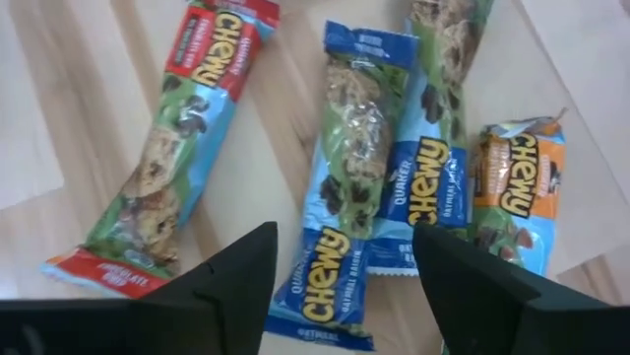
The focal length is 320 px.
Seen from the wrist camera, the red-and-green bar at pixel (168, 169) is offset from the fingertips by 6 centimeters to the left.
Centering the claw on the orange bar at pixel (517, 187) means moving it 7 centimeters to the right and 1 centimeter up.
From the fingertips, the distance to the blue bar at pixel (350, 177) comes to 2 centimeters.
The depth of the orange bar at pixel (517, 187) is 12 centimeters.
